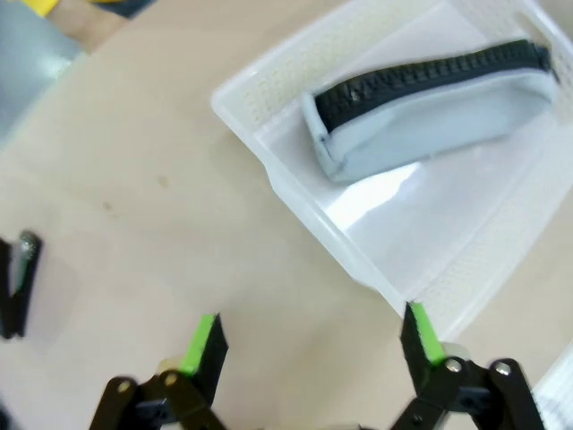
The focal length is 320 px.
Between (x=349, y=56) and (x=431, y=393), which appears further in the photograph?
(x=349, y=56)

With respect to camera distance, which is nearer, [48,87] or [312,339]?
[312,339]

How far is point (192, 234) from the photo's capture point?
0.872 ft

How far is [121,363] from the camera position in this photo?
0.845 ft

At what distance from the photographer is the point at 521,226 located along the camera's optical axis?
0.254m

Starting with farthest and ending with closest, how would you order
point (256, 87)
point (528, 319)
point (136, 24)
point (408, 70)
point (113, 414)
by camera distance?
point (136, 24), point (528, 319), point (256, 87), point (408, 70), point (113, 414)

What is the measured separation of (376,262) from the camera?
0.258m

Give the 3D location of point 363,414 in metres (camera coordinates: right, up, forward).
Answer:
(0.068, -0.173, 0.249)

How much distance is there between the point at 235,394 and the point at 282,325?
77 millimetres

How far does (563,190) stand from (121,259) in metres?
0.451

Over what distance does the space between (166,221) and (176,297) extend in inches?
2.60

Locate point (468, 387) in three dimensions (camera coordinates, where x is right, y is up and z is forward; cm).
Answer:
(5.6, -5.1, 7.9)

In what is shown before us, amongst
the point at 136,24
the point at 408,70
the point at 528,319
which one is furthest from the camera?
the point at 136,24

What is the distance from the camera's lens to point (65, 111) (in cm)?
28.2

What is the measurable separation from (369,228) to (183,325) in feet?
0.579

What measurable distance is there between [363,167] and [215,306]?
0.162 meters

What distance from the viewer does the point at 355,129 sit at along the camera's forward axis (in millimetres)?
181

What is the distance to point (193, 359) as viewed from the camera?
0.102 metres

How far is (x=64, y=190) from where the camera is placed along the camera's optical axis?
27.3 cm

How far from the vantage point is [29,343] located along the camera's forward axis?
0.260 metres

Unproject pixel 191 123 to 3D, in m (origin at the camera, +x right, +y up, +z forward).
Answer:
(-0.086, 0.087, 0.274)

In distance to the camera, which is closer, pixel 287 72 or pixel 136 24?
pixel 287 72

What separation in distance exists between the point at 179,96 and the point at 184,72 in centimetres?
2.7
